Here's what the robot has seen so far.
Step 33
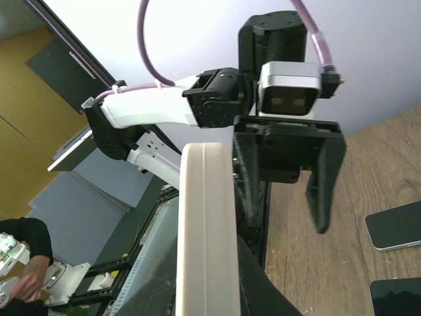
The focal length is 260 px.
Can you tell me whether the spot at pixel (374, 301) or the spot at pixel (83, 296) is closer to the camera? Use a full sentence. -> In this photo, of the spot at pixel (374, 301) and the spot at pixel (83, 296), the one closer to the camera is the spot at pixel (374, 301).
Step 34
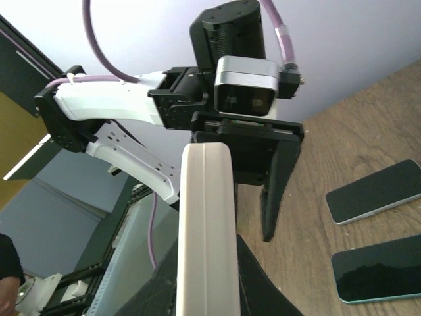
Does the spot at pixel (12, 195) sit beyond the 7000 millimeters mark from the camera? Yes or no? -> no
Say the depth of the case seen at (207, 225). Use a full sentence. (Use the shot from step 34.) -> The distance from the camera to the case seen at (207, 225) is 56 millimeters.
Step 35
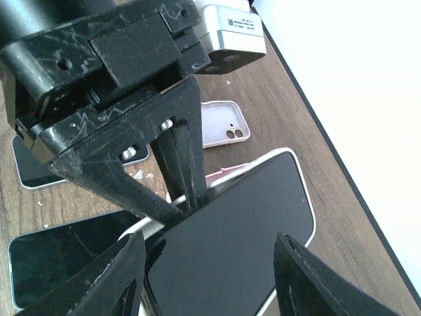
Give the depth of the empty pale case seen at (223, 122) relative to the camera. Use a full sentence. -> The empty pale case seen at (223, 122) lies at roughly 426 millimeters from the camera.
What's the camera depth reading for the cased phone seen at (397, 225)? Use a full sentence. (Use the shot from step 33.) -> The image puts the cased phone seen at (397, 225) at a depth of 405 millimeters.
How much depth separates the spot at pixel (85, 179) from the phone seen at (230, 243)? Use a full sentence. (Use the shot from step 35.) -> The camera's distance to the phone seen at (230, 243) is greater than its distance to the spot at pixel (85, 179) by 44 millimeters.
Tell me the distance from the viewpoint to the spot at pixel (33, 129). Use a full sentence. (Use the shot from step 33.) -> From the look of it, the spot at pixel (33, 129) is 3116 millimeters from the camera.
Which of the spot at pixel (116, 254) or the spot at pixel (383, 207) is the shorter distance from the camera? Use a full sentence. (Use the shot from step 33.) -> Of the spot at pixel (383, 207) and the spot at pixel (116, 254), the one nearer the lens is the spot at pixel (383, 207).
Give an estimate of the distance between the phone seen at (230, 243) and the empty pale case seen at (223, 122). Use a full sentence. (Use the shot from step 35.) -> The distance of the phone seen at (230, 243) from the empty pale case seen at (223, 122) is about 310 millimeters.
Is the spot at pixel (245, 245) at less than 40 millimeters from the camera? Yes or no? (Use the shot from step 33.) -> no
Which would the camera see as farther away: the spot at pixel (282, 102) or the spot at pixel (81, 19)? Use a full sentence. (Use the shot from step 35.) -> Of the spot at pixel (282, 102) and the spot at pixel (81, 19), the camera is farther from the spot at pixel (282, 102).
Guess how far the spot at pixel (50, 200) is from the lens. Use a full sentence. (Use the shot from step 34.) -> Looking through the camera, the spot at pixel (50, 200) is about 3152 millimeters away.
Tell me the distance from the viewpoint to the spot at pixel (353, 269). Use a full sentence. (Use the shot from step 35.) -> The spot at pixel (353, 269) has a depth from the camera of 408 millimeters.
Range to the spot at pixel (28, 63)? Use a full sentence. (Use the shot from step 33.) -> The distance between the lens and the spot at pixel (28, 63) is 823 millimeters.
